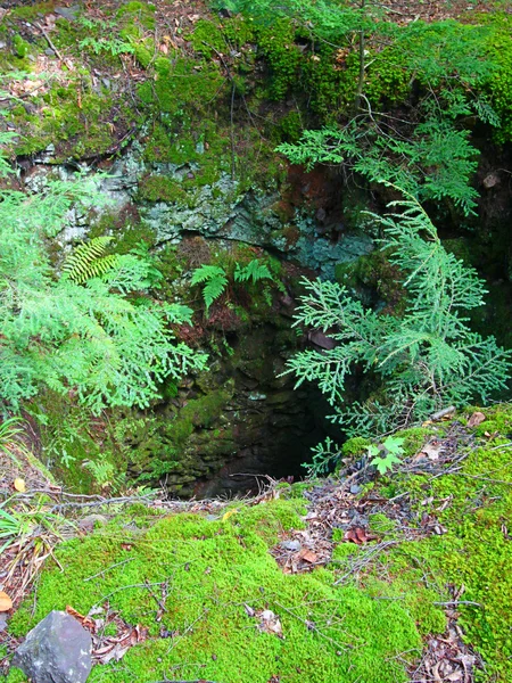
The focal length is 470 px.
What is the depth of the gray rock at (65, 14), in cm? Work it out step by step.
Edge pixels: (54, 12), (79, 10)
Actual size ≈ 29.6 cm
Size in pixels = √((79 - 54)² + (12 - 10)²) = 25 px
Distance from the camera = focal length × actual size / size in pixels = 470 × 29.6 / 25 = 556.5 cm
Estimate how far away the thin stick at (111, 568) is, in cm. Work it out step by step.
Edge pixels: (83, 580), (133, 558)
Actual size ≈ 27.4 cm
Size in pixels = √((133 - 83)² + (580 - 558)²) = 55 px
Distance from the camera = focal length × actual size / size in pixels = 470 × 27.4 / 55 = 234.1 cm
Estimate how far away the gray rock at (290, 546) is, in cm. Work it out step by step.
Edge pixels: (279, 545), (301, 545)
Actual size ≈ 12.1 cm
Size in pixels = 301 - 279 = 22 px
Distance from the camera = focal length × actual size / size in pixels = 470 × 12.1 / 22 = 258.5 cm
